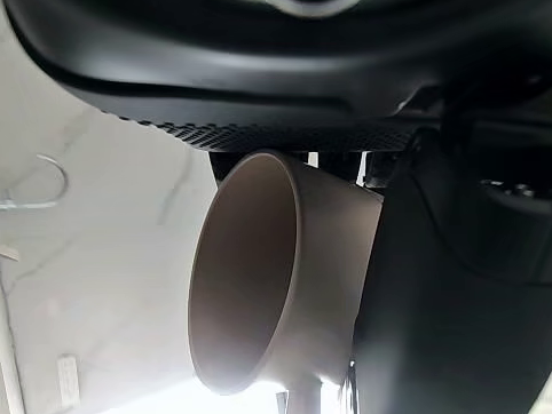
Between the surface at (147, 26) and the surface at (211, 132), the one that lies farther from the camera is the surface at (211, 132).
Comparing how far the surface at (482, 117) and the surface at (245, 135) are from the camera, the farther is the surface at (245, 135).
The depth of the surface at (197, 311) is 146 mm.
Between the surface at (478, 329) and the surface at (314, 313), the one lying at greater depth is the surface at (314, 313).
From the surface at (482, 117) to the surface at (478, 329) it is 39 mm.
